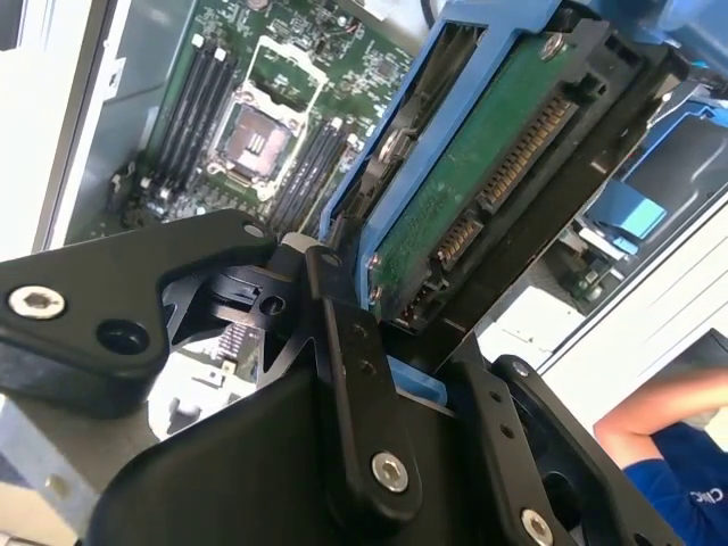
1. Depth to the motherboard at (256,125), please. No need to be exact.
About 17 in from the camera.
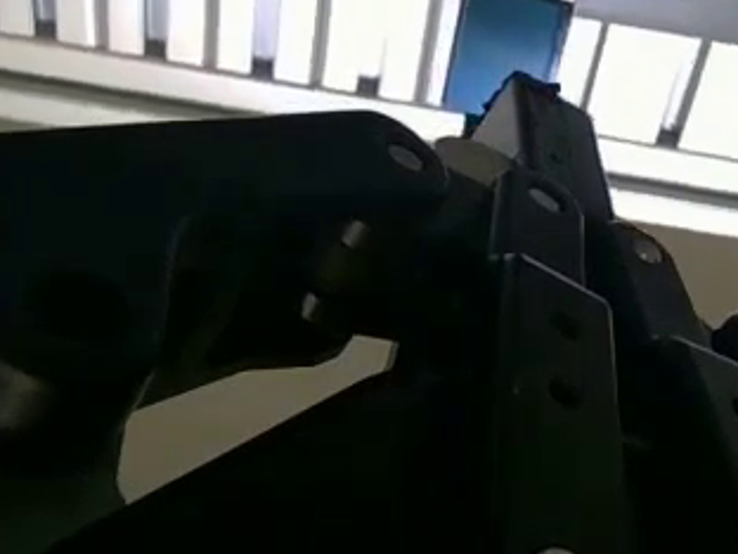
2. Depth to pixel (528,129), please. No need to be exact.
About 5 in from the camera.
